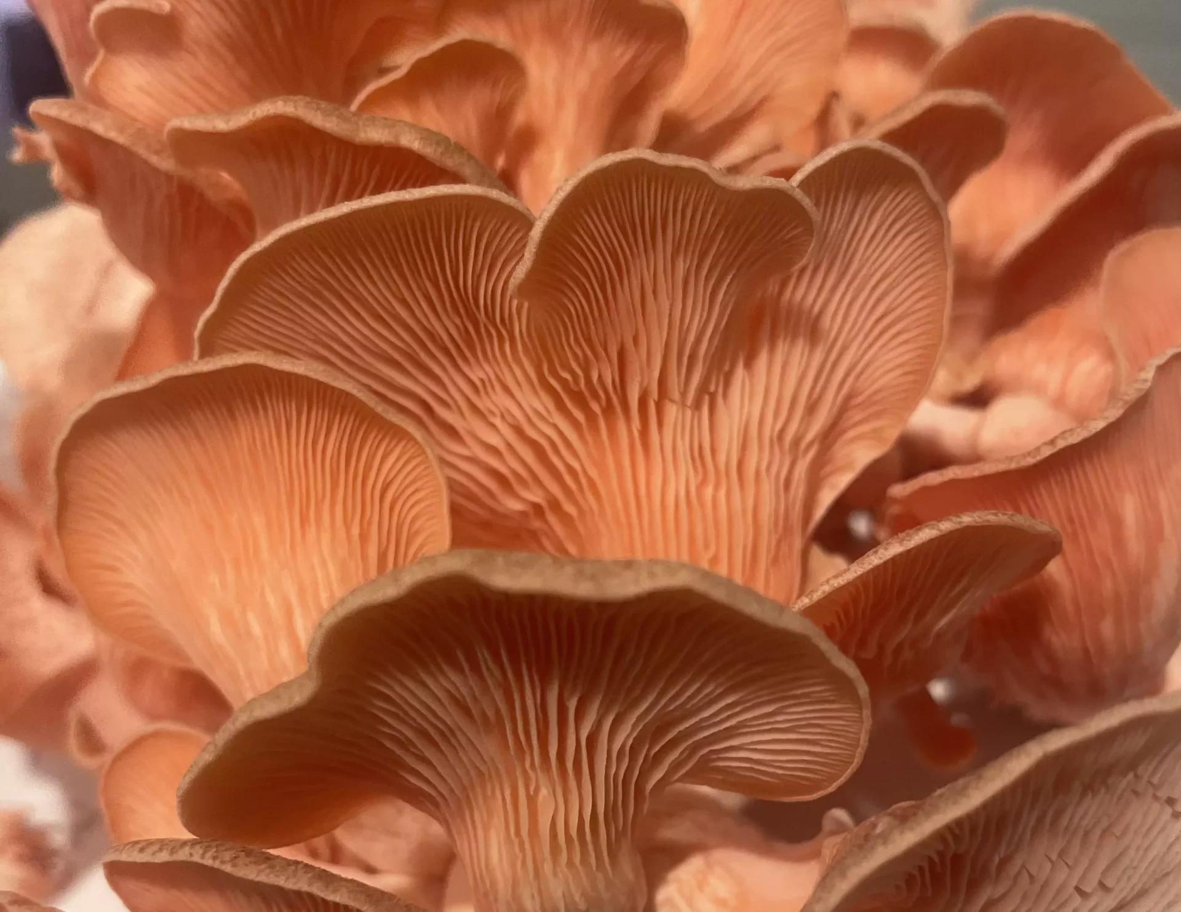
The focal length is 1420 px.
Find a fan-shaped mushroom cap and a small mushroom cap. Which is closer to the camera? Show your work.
Fan-shaped mushroom cap: pixel (625, 344), depth ≈ 15.5 cm
Small mushroom cap: pixel (520, 656), depth ≈ 12.5 cm
Compare the depths: 12.5 < 15.5
Answer: small mushroom cap
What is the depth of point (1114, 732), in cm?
12.4
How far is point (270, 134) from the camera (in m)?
0.154
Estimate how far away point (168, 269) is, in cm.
19.0
